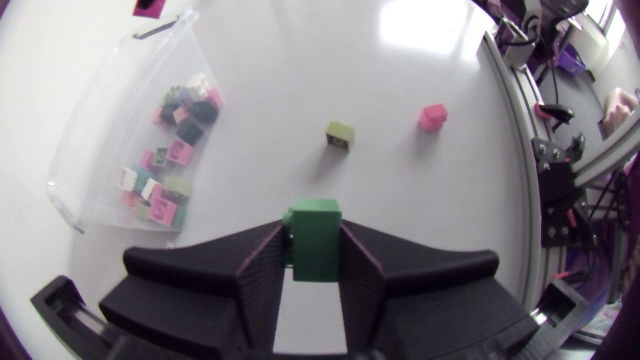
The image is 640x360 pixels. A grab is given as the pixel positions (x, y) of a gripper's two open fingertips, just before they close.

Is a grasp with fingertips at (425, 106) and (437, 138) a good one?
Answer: Yes

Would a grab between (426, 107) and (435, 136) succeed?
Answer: Yes

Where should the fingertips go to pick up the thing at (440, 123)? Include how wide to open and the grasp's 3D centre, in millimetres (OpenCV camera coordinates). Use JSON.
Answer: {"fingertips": [[430, 103], [431, 140]], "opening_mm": 64, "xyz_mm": [166, -58, 279]}

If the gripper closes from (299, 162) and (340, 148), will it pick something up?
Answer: No

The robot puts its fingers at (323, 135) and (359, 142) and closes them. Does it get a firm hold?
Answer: Yes

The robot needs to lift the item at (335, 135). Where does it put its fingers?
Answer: [[334, 159], [348, 122]]

